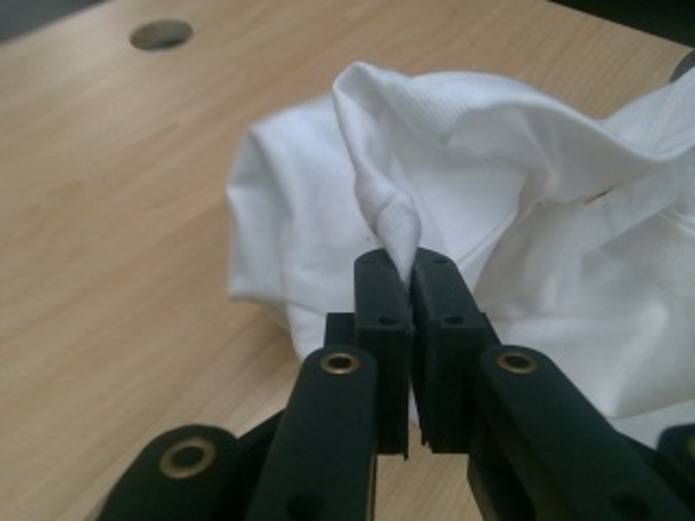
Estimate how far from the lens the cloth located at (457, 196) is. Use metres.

approx. 0.113 m

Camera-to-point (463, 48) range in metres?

approx. 0.362 m

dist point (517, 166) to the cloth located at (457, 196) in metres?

approx. 0.016 m

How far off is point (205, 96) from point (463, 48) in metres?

approx. 0.198 m

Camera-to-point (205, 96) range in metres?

approx. 0.327 m

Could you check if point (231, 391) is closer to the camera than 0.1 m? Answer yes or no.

no

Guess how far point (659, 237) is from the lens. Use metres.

approx. 0.128 m

